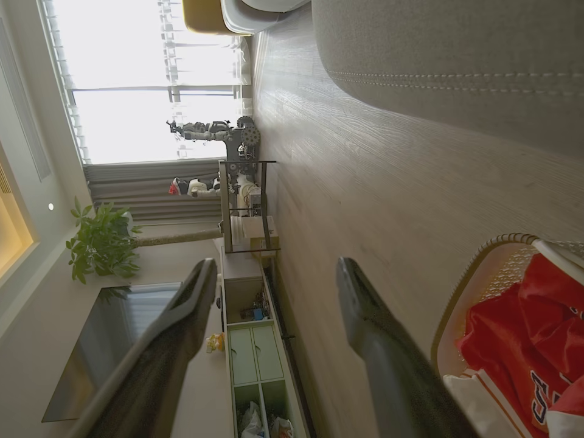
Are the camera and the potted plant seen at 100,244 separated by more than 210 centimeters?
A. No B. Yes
B. Yes
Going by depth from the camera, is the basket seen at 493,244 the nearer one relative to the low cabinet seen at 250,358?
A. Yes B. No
A. Yes
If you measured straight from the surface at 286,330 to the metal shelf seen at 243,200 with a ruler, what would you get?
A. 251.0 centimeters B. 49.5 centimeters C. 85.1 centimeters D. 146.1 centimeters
D. 146.1 centimeters
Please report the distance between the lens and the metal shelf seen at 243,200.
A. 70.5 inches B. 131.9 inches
B. 131.9 inches
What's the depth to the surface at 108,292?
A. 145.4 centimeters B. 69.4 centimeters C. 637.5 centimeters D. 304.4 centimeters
D. 304.4 centimeters
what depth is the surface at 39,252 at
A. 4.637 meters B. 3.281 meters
B. 3.281 meters
